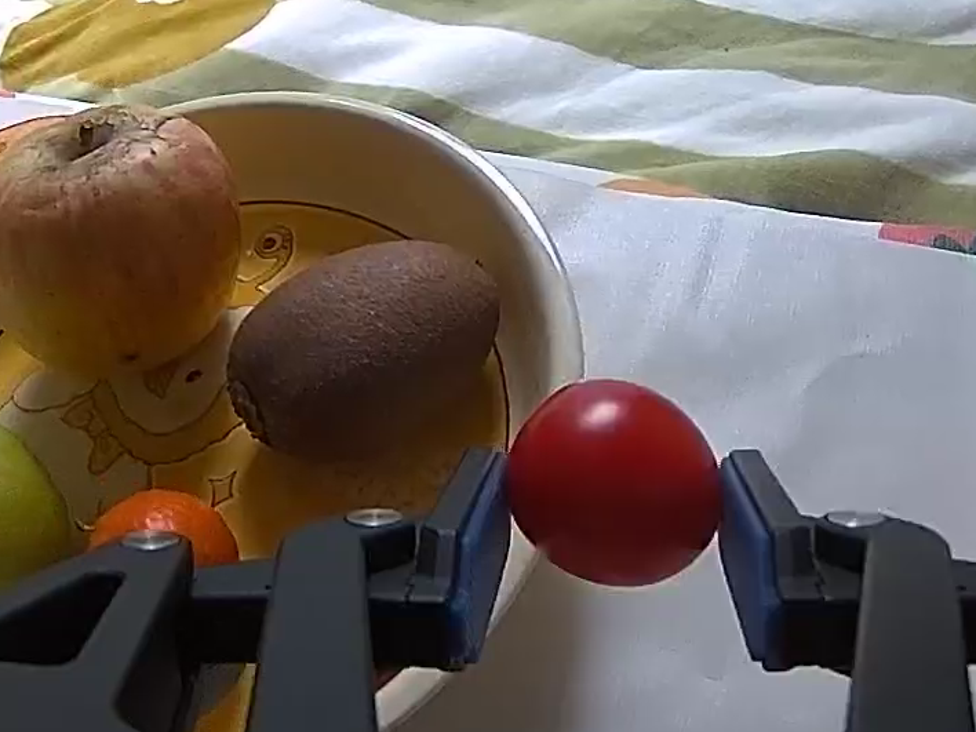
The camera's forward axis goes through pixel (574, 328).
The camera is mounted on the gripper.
Estimate the offset from the camera to the kiwi in inches, expressed along x right, y down, z forward.

(-2.0, 1.0, 8.4)

Express the location of the yellow-brown apple relative to the camera as a 3D vector in inches, with the axes being x right, y down, z forward.

(-4.4, 0.1, 8.3)

